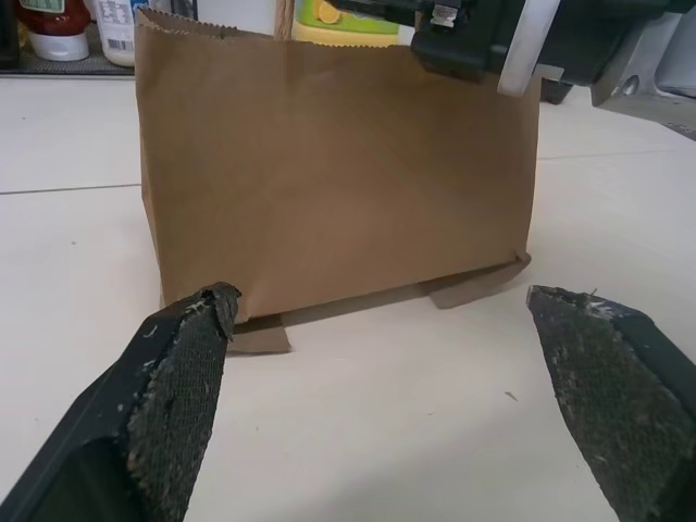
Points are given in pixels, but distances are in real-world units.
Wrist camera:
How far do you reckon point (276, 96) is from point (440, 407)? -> Roughly 15.5 centimeters
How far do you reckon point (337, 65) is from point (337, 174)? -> Roughly 4.5 centimeters
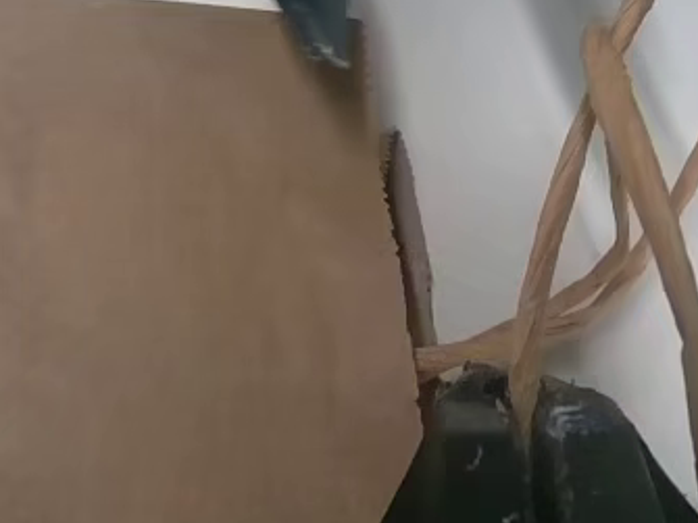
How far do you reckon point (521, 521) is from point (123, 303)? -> Roughly 6.1 centimeters
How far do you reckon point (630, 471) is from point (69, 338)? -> Roughly 6.8 centimeters
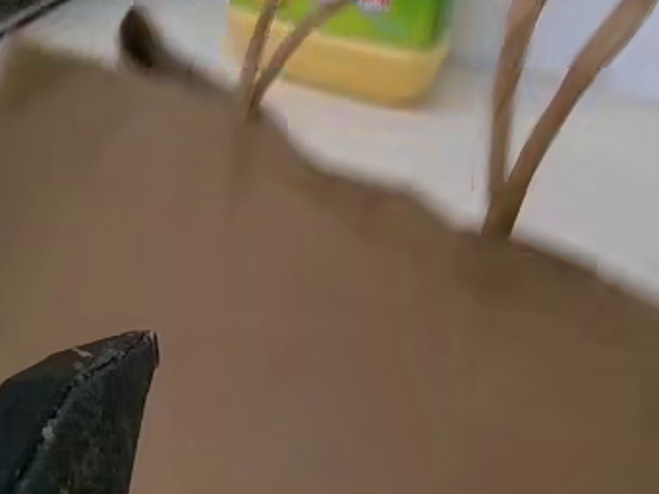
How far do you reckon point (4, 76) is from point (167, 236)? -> Roughly 6.5 centimeters
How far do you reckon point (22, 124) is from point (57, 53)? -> Roughly 2.2 centimeters
